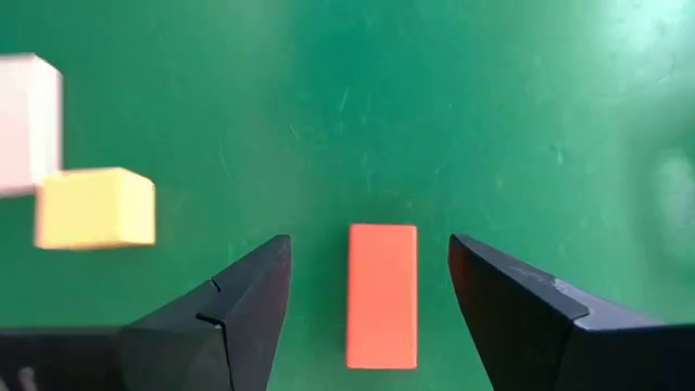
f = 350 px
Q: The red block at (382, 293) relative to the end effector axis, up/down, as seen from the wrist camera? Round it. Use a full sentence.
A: Looking through the wrist camera, the vertical separation between the gripper's forward line and the red block at (382, 293) is 4 cm down.
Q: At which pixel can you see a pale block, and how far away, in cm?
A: (26, 123), 15 cm
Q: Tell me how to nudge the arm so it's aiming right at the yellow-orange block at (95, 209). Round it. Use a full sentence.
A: The sideways and vertical offset from the gripper's axis to the yellow-orange block at (95, 209) is 11 cm to the left and 0 cm up.
